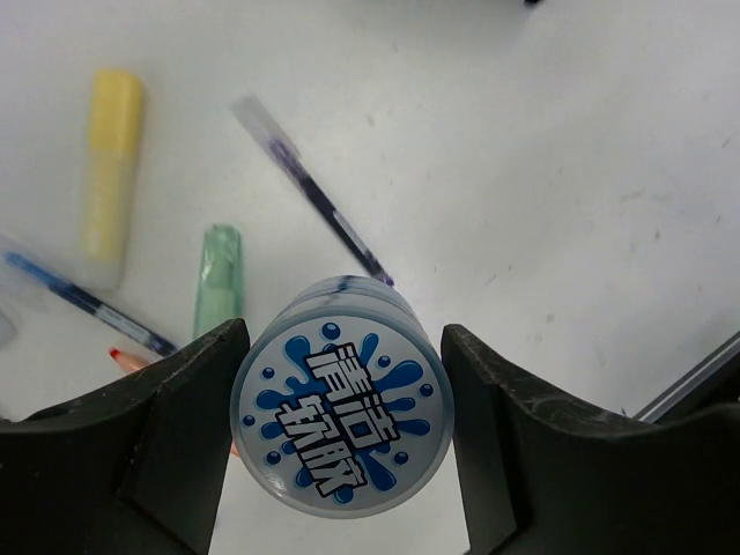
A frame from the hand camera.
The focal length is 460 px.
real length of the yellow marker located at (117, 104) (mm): 120
